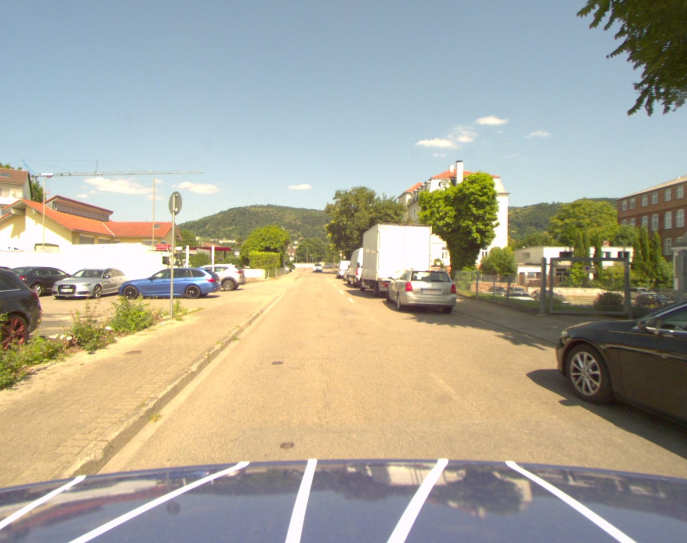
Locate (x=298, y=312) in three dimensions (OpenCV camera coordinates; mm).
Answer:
(-1638, 1441, 13532)

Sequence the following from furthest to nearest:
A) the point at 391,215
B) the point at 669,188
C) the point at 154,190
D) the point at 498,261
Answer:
the point at 669,188
the point at 498,261
the point at 391,215
the point at 154,190

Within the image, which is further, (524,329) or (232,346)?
(524,329)

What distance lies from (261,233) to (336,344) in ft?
120

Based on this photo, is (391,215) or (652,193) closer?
(391,215)

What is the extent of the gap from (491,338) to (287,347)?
5659 mm

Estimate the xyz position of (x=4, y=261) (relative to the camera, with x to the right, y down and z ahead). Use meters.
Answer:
(-19.67, -0.55, 20.74)

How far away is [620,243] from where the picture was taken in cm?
6861

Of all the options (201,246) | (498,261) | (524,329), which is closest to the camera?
(524,329)

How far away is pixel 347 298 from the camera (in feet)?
72.2

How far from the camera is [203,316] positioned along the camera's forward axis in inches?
452

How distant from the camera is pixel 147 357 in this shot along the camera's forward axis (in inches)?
248

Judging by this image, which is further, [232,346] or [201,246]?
[201,246]

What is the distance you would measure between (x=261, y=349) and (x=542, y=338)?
748 centimetres

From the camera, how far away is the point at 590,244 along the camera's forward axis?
7441 cm

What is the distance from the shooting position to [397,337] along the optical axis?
986 centimetres

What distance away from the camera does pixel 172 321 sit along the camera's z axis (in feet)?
31.9

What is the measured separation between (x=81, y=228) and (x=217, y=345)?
41.5 meters

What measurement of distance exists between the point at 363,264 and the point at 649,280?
56918mm

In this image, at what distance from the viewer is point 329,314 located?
46.8 ft

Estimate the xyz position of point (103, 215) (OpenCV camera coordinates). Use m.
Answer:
(-33.07, -7.62, 50.24)

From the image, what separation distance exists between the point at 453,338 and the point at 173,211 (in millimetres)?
7760

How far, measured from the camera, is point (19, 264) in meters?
20.8
